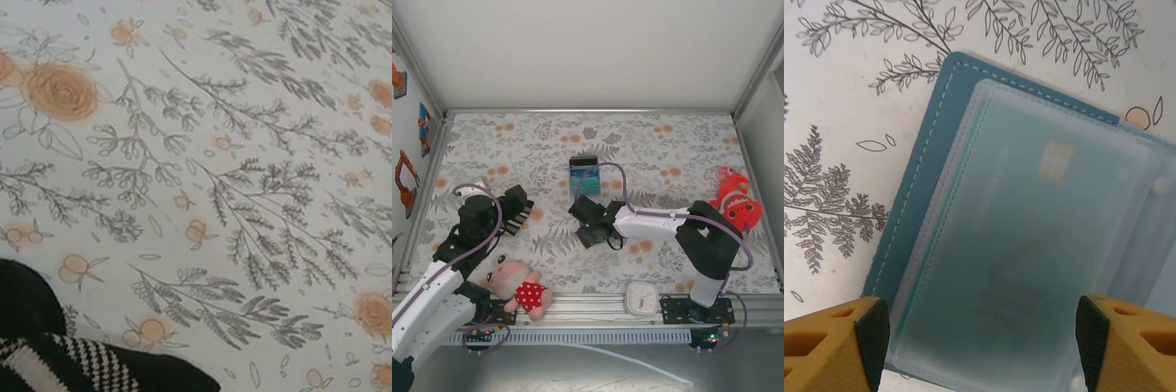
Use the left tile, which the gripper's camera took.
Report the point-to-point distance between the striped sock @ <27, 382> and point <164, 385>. 0.057 metres
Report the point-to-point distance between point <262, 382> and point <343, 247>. 0.109 metres
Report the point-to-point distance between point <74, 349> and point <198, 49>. 0.230 metres
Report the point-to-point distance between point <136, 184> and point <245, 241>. 0.068 metres
